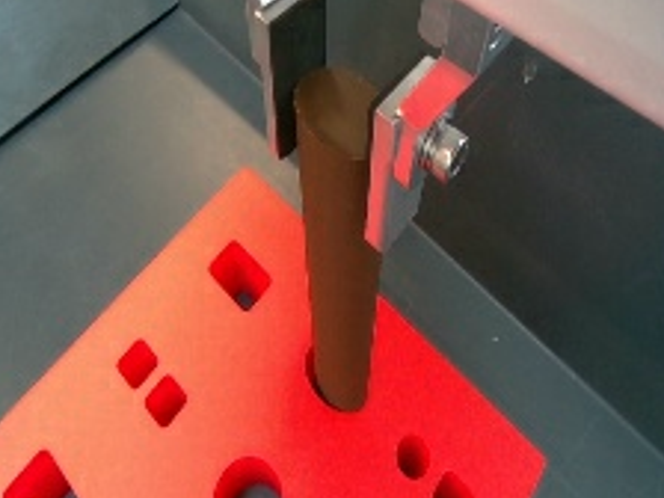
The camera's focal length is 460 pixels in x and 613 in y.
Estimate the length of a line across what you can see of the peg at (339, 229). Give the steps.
True span: about 14.1 cm
Opposite edges: (334, 72), (346, 409)
Span in pixels = sqrt((346 - 334)^2 + (409 - 72)^2) = 337 px
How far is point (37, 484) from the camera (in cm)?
24.9
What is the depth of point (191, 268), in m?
0.285
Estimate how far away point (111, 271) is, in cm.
34.1
